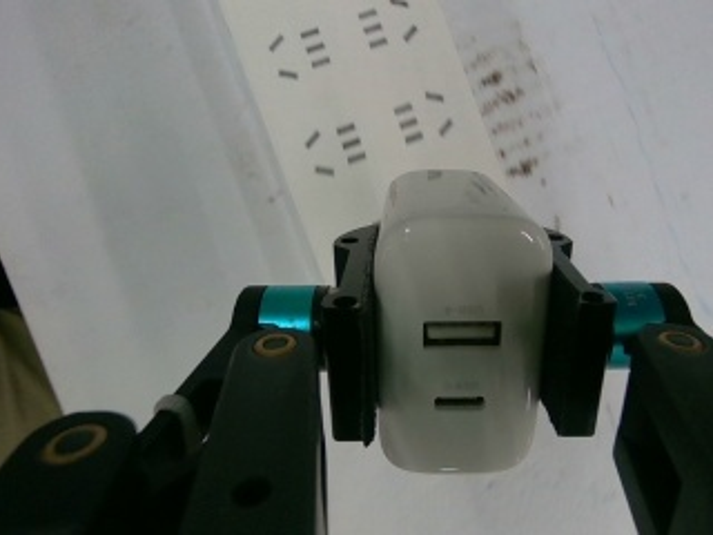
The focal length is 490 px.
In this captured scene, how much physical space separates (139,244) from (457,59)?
6.44 inches

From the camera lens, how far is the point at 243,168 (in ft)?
0.753

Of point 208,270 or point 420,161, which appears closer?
point 420,161

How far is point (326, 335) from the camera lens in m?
0.081

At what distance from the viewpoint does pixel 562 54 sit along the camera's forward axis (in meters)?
0.229

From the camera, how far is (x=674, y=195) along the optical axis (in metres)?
0.228

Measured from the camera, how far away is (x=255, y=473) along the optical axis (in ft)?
0.170

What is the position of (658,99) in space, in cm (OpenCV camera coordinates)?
(15.2, -8.5, 22.9)

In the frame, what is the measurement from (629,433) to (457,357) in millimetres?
30

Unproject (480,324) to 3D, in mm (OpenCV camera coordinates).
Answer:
(23, 10, 87)

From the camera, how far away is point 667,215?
0.747ft

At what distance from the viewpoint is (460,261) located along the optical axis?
0.277ft

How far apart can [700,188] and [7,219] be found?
1.079ft

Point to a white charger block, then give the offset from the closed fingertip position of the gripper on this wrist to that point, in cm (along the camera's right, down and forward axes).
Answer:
[462,324], offset (0.0, 0.4, -2.4)

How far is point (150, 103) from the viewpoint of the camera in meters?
0.230

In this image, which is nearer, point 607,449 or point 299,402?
point 299,402

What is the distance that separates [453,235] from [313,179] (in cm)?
12.6

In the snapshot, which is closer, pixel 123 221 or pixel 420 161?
pixel 420 161
